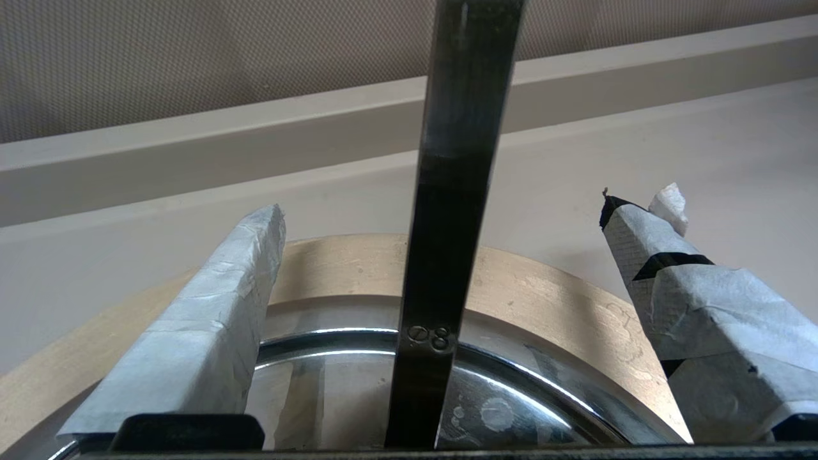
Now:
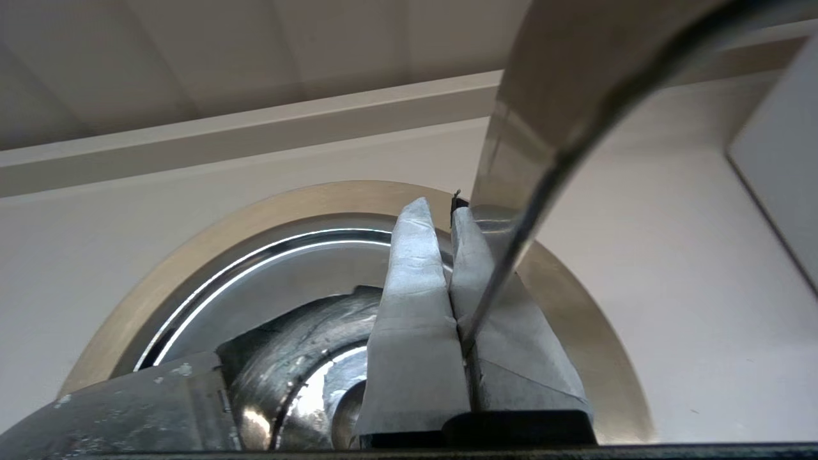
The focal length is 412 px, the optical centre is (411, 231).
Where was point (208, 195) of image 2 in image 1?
[71, 271]
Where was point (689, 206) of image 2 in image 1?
out of view
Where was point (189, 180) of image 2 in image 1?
[38, 244]
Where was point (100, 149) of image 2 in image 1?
out of view
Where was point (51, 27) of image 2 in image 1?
out of view
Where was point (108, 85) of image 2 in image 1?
out of view
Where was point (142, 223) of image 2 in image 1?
out of view
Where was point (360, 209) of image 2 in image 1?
[349, 286]
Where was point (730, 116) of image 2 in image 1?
out of view
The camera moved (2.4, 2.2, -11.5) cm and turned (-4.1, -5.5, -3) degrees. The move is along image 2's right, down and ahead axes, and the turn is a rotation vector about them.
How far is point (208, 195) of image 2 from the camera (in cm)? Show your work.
Same point in image 1: (71, 271)
Lens distortion: small
Corrected for the turn = (71, 271) rotated by (4.1, 5.5, 3) degrees = (133, 224)
Disparity in x = 133 − 208 = -75 px
Pixels from centre = 133 − 411 = -278 px
Depth = (focal length × move right − pixels from centre × move ahead) / disparity = (412 × 2.4 − (-278) × (-11.5)) / (-75) = (988.8 − 3197) / (-75) = -2208.2 / (-75) = 29.4 cm
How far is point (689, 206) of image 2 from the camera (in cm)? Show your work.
Same point in image 1: out of view, so can't triangulate
Estimated depth ≈ 26.2 cm
